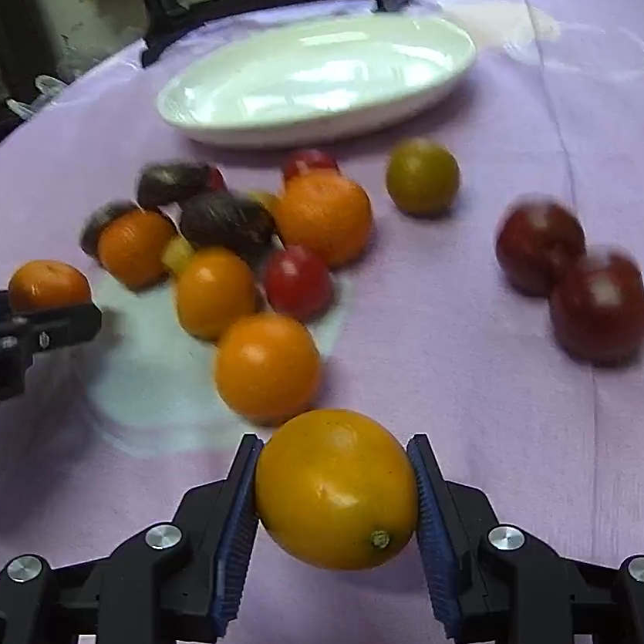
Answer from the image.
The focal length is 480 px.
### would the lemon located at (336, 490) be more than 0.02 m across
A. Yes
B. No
A

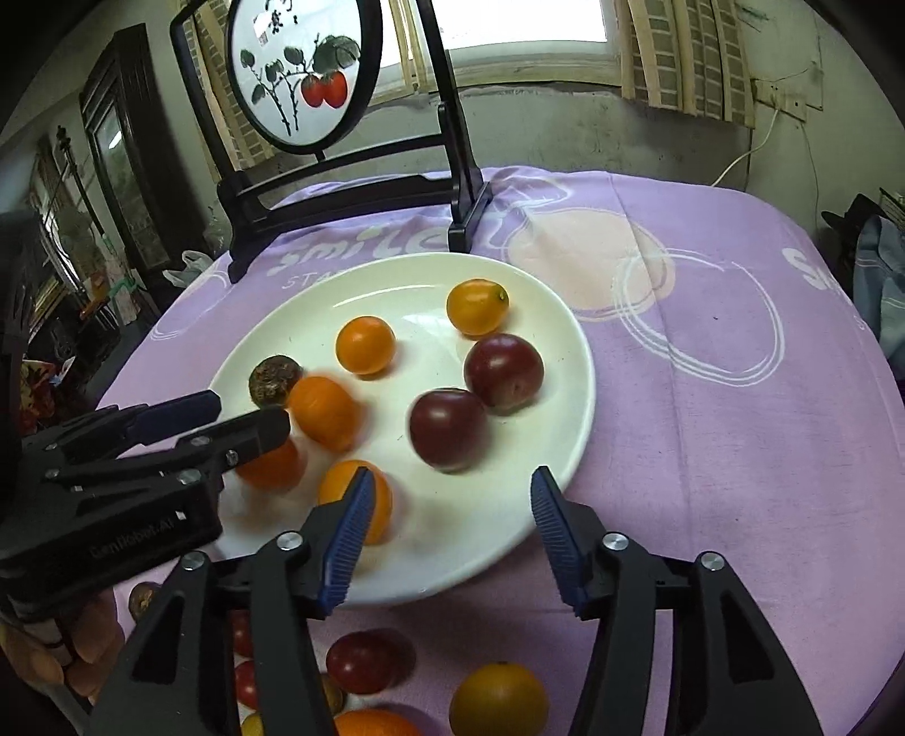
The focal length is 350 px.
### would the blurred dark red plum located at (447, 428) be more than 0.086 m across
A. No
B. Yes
A

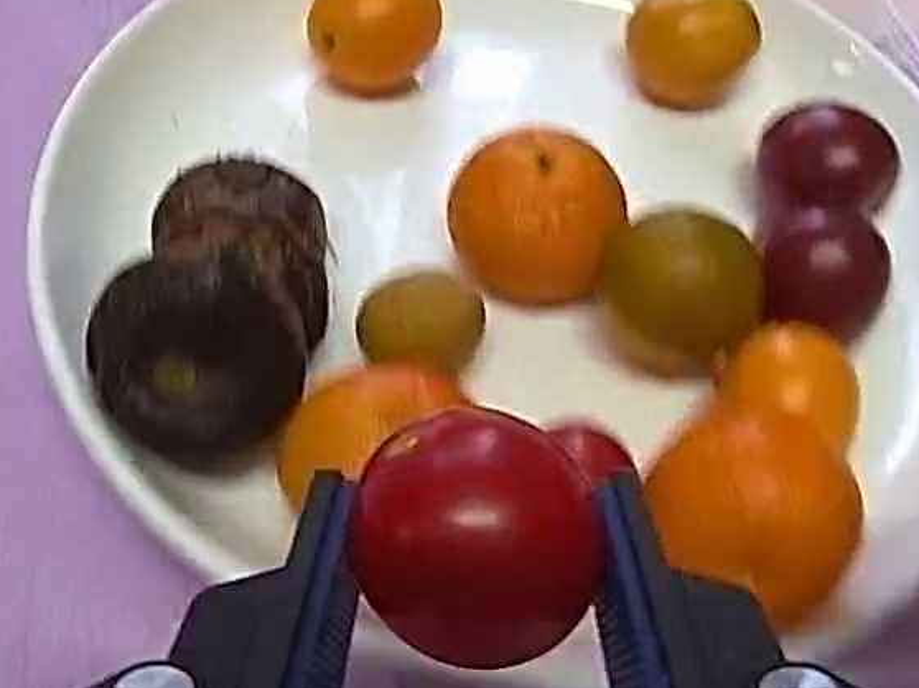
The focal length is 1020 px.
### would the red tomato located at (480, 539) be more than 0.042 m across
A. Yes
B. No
B

